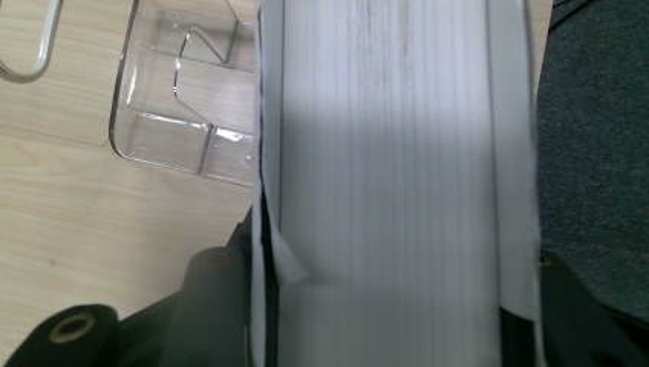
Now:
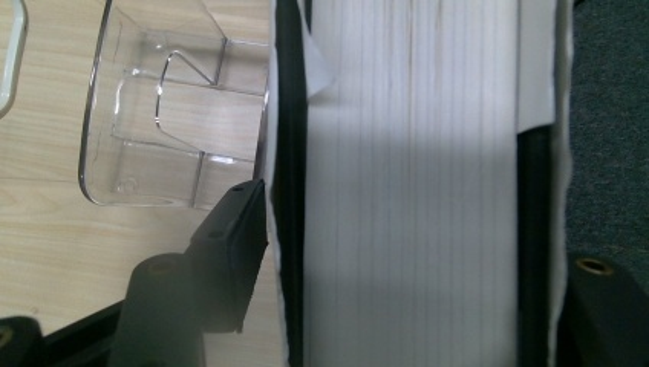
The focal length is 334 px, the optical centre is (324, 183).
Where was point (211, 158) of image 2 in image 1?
[219, 131]
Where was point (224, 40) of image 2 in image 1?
[236, 22]
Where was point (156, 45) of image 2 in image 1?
[173, 23]
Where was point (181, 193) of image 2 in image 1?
[190, 162]
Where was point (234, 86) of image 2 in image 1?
[243, 65]
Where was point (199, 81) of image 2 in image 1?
[212, 60]
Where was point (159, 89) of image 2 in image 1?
[178, 64]
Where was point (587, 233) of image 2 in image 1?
[575, 232]
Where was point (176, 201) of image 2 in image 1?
[185, 168]
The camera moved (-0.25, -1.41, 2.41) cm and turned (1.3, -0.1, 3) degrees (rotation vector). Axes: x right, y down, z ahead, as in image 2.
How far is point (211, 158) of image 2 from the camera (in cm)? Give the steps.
Same point in image 1: (219, 131)
Lens distortion: small
Corrected for the turn = (219, 131) rotated by (-1.3, 0.1, -3) degrees = (218, 144)
Shift in y = 144 - 158 = -14 px
Pixels from centre = 144 - 183 = -39 px
Depth = (focal length · move down - pixels from centre · move ahead) / shift = (334 · (-1.41) - (-39) · 2.41) / (-14) = (-470.94 - (-93.99)) / (-14) = -376.95 / (-14) = 26.9 cm
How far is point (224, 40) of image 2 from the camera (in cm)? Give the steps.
Same point in image 1: (236, 22)
Lens distortion: small
Corrected for the turn = (236, 22) rotated by (-1.3, 0.1, -3) degrees = (230, 36)
Shift in x = 230 - 224 = 6 px, too small to triangulate
Depth by eye ≈ 27.6 cm
